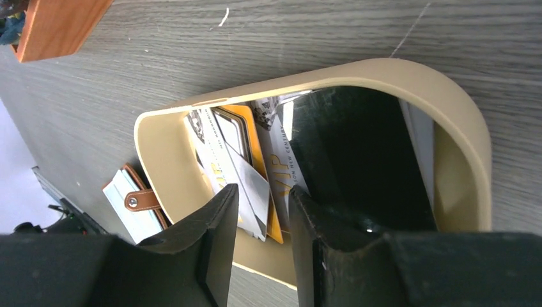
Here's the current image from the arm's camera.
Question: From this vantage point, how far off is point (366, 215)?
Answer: 12.4 centimeters.

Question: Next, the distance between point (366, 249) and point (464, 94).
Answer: 7.9 centimeters.

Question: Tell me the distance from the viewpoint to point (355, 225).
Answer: 13.0 centimeters.

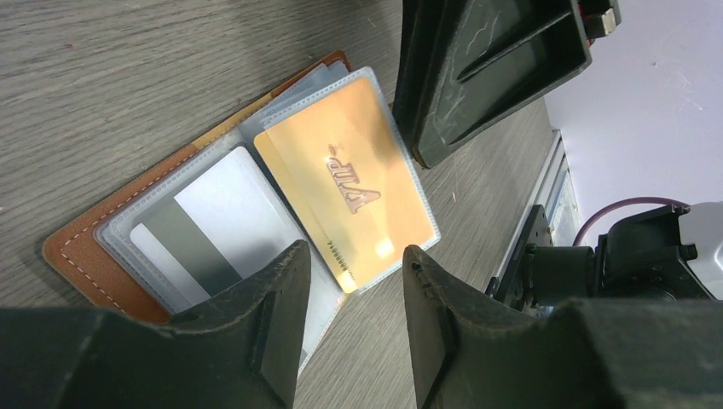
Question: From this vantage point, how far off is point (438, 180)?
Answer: 28.2 centimeters.

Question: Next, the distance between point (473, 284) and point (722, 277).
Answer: 17.5 centimeters.

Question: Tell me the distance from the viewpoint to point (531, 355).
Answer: 4.4 centimeters.

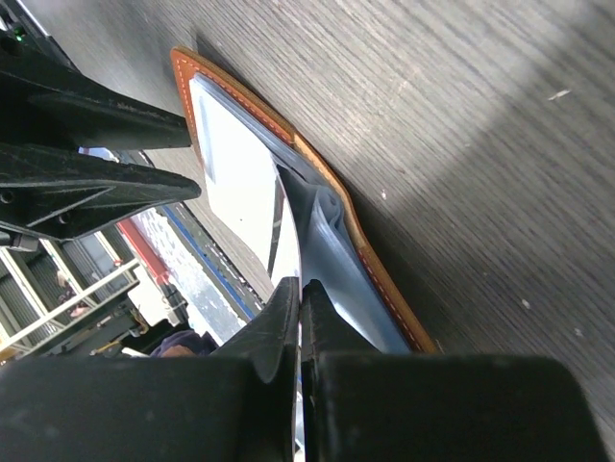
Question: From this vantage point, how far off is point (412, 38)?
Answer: 8.0 centimeters.

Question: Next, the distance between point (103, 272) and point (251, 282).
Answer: 387.3 centimeters.

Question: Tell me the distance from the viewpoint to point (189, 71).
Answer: 15.7 centimeters.

